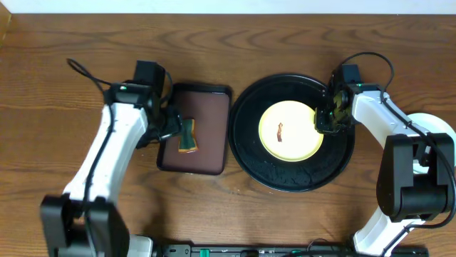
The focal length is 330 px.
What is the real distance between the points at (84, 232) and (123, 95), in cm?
22.4
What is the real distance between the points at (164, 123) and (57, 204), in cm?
32.7
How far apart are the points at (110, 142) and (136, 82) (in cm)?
17.9
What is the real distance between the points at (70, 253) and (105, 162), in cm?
12.9
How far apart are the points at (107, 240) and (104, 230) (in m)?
0.015
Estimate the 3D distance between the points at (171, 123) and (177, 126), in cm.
1.4
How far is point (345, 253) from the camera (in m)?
0.706
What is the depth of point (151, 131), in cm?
68.5
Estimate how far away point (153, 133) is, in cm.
70.1
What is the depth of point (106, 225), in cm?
40.9
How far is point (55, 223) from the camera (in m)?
0.415
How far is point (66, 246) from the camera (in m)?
0.429
